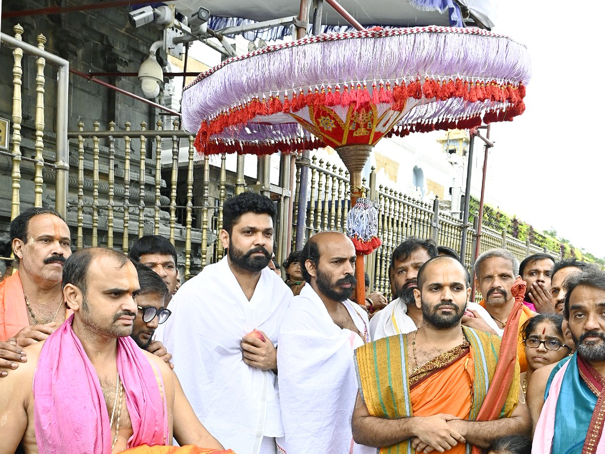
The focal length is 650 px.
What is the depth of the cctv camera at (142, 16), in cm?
719.1
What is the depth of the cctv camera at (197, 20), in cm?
731.2
